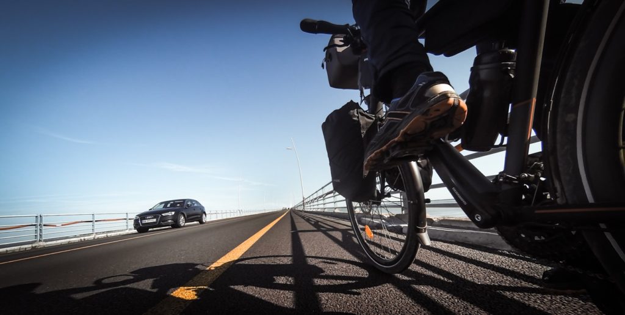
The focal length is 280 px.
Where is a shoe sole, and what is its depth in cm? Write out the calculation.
Position in the image: (423, 127)
Edges: (364, 166), (465, 103)
Apparent size = sqrt((465 - 364)**2 + (166 - 103)**2) = 119 px
True size ~ 23.1 cm
Distance from the camera = focal length * true size / apparent size = 280 * 23.1 / 119 = 54.4 cm
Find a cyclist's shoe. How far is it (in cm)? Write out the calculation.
Position in the image: (416, 120)
Edges: (364, 167), (452, 88)
Apparent size = sqrt((452 - 364)**2 + (167 - 88)**2) = 118 px
True size ~ 24.1 cm
Distance from the camera = focal length * true size / apparent size = 280 * 24.1 / 118 = 57.2 cm
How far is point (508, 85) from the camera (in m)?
0.57
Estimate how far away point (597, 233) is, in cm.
43.4
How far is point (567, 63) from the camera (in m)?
0.48
